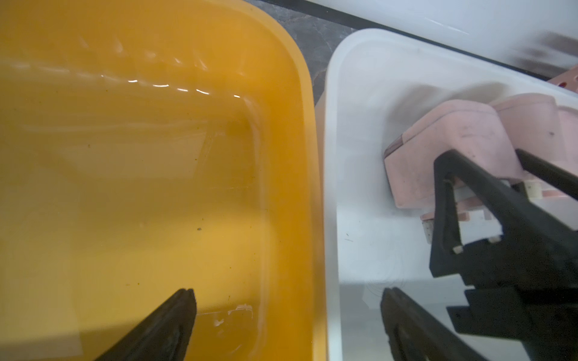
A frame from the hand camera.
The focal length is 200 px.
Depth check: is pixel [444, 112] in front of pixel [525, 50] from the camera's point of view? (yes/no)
Yes.

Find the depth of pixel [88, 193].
14.2cm.

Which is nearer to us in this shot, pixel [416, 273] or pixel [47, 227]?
Pixel [47, 227].

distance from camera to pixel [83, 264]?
13.6cm.

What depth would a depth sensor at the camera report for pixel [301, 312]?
11.5cm.

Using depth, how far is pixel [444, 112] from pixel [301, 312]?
17.3cm.

